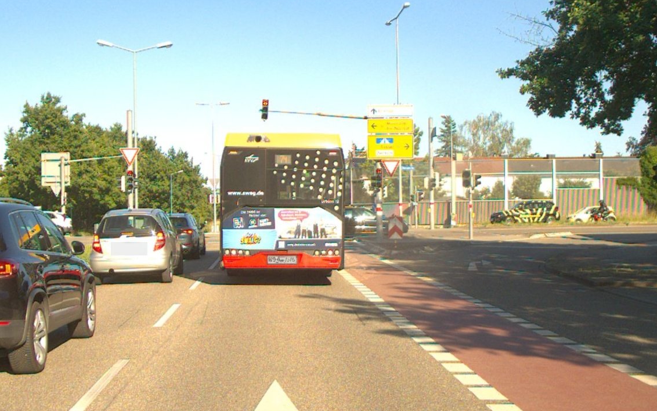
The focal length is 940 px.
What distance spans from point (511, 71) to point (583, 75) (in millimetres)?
2363

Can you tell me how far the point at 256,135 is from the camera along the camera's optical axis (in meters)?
19.0

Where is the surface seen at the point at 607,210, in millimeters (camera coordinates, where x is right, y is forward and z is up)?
(18667, 63382, -313)

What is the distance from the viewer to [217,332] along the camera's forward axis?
471 inches

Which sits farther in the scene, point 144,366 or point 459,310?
point 459,310

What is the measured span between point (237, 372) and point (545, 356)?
11.7 feet

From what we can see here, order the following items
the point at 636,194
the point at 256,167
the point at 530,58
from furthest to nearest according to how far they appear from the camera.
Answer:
the point at 636,194 → the point at 530,58 → the point at 256,167

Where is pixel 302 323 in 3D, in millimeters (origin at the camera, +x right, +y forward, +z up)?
(-370, 13045, -1573)

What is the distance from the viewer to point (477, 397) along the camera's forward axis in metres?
7.96

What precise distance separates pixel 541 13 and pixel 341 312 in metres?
12.6

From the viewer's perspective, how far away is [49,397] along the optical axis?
7.91m

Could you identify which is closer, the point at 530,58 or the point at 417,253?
the point at 530,58

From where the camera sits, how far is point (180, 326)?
1266cm

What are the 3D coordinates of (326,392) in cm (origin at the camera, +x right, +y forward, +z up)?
(-2, 819, -156)

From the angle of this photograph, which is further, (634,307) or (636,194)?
(636,194)

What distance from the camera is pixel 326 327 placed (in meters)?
12.9

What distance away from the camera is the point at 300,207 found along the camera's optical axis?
62.2ft

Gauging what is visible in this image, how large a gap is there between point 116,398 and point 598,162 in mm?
73151

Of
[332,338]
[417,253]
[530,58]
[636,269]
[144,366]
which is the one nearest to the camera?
[144,366]

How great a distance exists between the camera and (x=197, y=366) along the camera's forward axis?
948 cm

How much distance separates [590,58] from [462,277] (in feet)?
18.5

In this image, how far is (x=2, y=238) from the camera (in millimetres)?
8760

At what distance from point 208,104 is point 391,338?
182 feet
